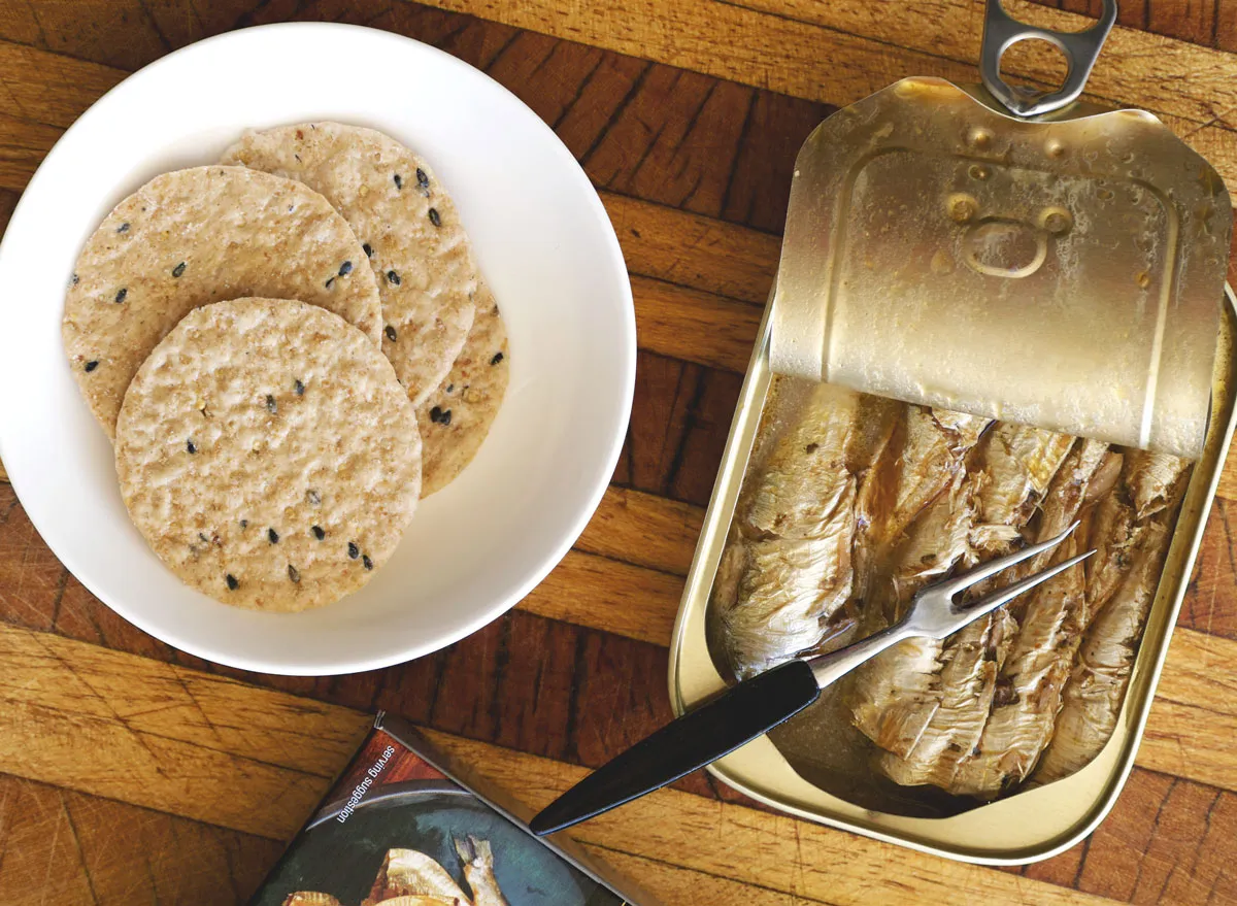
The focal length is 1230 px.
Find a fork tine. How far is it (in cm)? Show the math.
Location: (1016, 588)
Opposite edges: (958, 613), (1094, 550)
Apparent size = √((1094 - 958)² + (613 - 550)²) = 150 px
True size ≈ 2.6 cm
Distance from the camera = focal length × true size / apparent size = 1230 × 2.6 / 150 = 21.3 cm
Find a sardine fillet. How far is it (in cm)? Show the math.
Location: (985, 635)
Opposite edges: (927, 781), (1033, 430)
Apparent size = √((1033 - 927)² + (781 - 430)²) = 367 px
True size ≈ 6.4 cm
Distance from the camera = focal length × true size / apparent size = 1230 × 6.4 / 367 = 21.4 cm
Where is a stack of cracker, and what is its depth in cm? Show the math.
Location: (286, 361)
Opposite edges: (248, 605), (320, 123)
Apparent size = √((320 - 248)² + (605 - 123)²) = 487 px
True size ≈ 8.1 cm
Distance from the camera = focal length × true size / apparent size = 1230 × 8.1 / 487 = 20.5 cm
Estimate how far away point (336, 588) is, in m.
0.207
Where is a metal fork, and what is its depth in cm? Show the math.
Location: (781, 696)
Opposite edges: (530, 825), (1074, 528)
Apparent size = √((1074 - 530)² + (825 - 528)²) = 620 px
True size ≈ 10.4 cm
Distance from the camera = focal length × true size / apparent size = 1230 × 10.4 / 620 = 20.6 cm
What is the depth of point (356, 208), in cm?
21.1
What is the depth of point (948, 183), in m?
0.204
